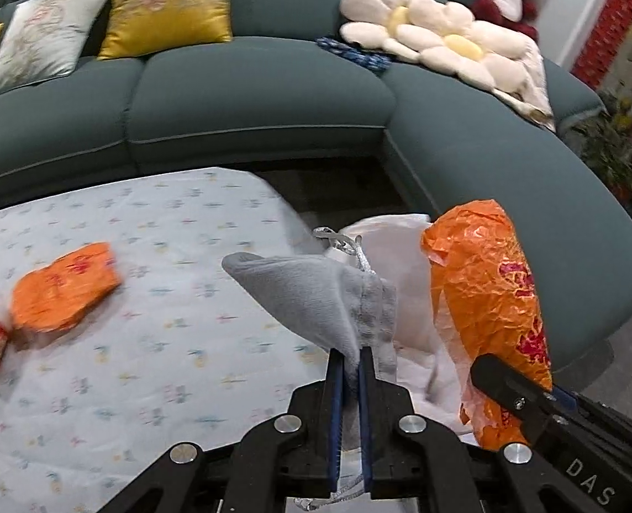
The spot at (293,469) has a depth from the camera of 2.5 in.
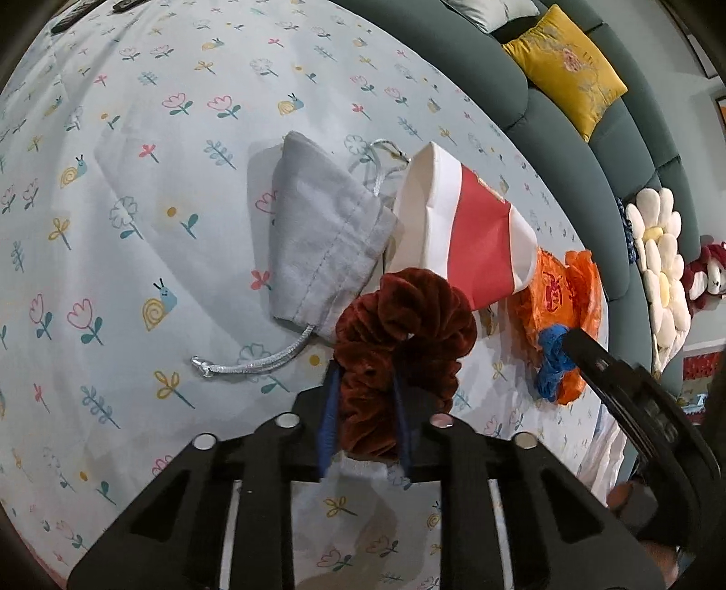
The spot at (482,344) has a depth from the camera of 6.9 in.
